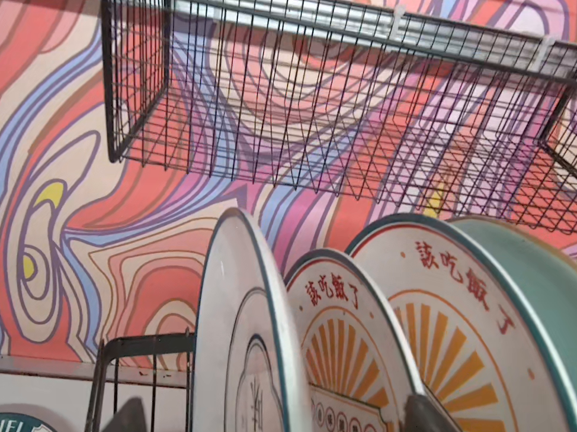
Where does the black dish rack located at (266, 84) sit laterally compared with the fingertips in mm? right 2
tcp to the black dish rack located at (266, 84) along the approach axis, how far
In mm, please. 343
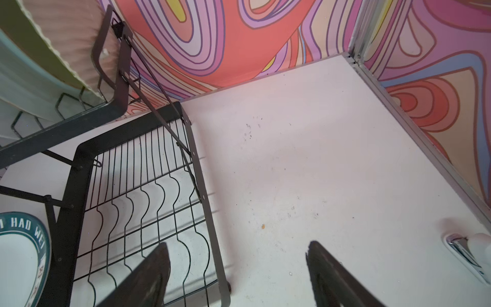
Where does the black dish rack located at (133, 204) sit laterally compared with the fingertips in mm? left 213
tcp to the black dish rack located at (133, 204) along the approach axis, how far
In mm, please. 223
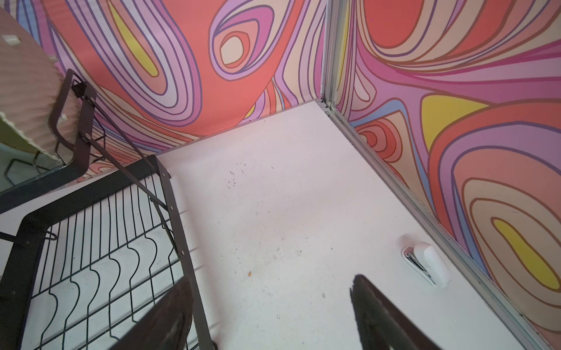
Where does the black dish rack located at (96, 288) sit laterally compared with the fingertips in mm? left 299
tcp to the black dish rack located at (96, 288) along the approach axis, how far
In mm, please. 164
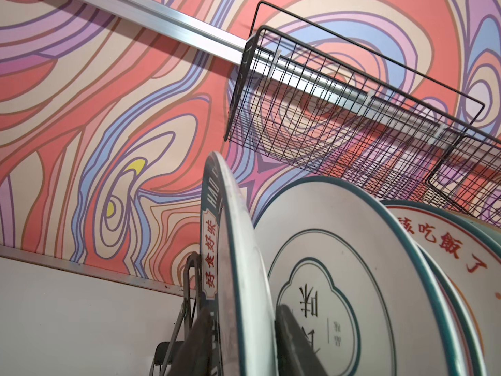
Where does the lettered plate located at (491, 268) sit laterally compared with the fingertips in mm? right 166
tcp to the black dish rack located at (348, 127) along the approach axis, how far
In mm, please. 342
